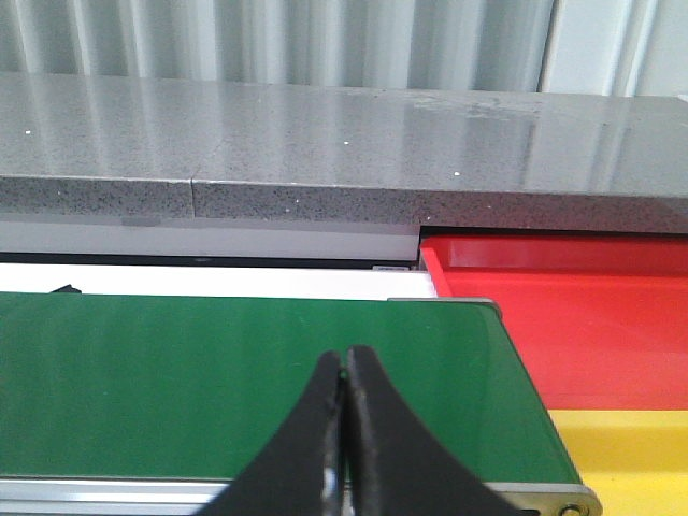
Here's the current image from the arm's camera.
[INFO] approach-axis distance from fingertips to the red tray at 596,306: 0.343 metres
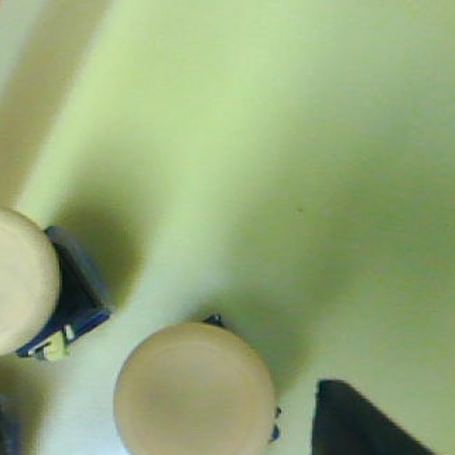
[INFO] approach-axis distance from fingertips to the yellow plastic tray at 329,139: 0.138 metres
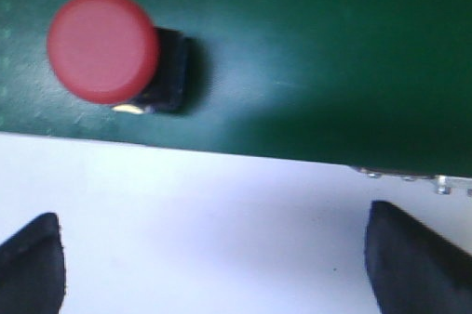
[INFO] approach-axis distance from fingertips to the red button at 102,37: 0.050 metres
